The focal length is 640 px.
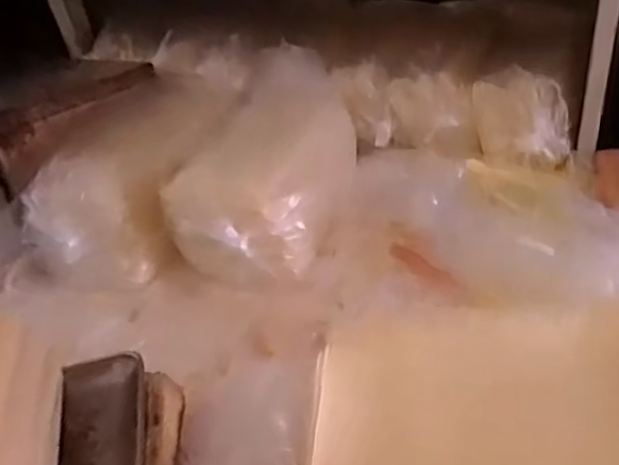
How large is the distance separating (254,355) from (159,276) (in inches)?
7.06

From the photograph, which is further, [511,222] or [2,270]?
[2,270]

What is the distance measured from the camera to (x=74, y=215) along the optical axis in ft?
2.40

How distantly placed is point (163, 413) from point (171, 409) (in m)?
0.02

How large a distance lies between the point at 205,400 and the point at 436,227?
0.998 feet

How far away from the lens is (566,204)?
2.345 ft

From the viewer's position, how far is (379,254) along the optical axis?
753 mm

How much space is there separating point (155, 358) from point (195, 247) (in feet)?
0.39

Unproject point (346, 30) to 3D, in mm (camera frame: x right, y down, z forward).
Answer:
(63, -305, 984)

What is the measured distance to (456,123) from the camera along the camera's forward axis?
0.84 meters

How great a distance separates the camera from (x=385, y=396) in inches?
22.78

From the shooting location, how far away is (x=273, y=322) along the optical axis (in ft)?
2.20

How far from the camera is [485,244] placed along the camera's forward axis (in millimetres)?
683

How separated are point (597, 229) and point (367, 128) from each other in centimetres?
35.4

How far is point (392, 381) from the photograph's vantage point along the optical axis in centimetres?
58.8

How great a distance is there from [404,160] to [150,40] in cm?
41.6

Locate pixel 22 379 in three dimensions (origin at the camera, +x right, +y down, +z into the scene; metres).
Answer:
(-0.178, 0.096, 0.474)

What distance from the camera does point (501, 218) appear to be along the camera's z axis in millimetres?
694

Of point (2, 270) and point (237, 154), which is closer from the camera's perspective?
point (237, 154)

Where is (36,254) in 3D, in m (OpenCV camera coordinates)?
(-0.281, 0.024, 0.781)

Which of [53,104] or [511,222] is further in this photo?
[53,104]
